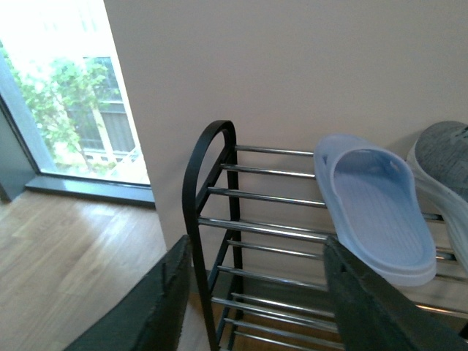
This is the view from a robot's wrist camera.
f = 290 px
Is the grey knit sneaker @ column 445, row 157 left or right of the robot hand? right
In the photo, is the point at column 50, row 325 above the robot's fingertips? no
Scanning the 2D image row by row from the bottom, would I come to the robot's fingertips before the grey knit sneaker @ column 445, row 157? yes
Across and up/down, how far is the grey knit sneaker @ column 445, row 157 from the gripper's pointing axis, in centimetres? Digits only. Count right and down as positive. 21.7, 6.5
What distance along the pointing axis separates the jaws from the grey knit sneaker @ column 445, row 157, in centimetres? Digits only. 20.3
